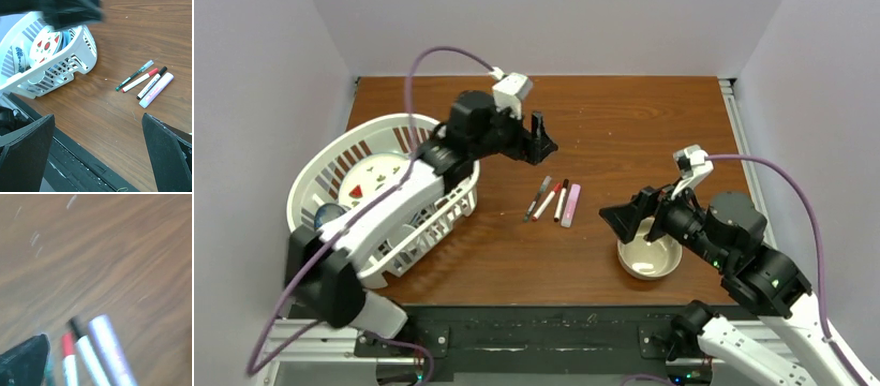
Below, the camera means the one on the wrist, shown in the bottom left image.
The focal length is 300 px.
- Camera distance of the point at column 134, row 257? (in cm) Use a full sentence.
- Along the camera's viewing axis, the point at column 134, row 257 is 48.1 centimeters out.
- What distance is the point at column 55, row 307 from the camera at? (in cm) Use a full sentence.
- Along the camera's viewing axis, the point at column 55, row 307 is 42.2 centimeters out.
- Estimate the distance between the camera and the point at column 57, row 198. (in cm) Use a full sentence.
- Looking through the camera, the point at column 57, row 198 is about 49.1 centimeters away.
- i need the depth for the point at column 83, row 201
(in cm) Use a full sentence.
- The depth of the point at column 83, row 201 is 50.0 centimeters.
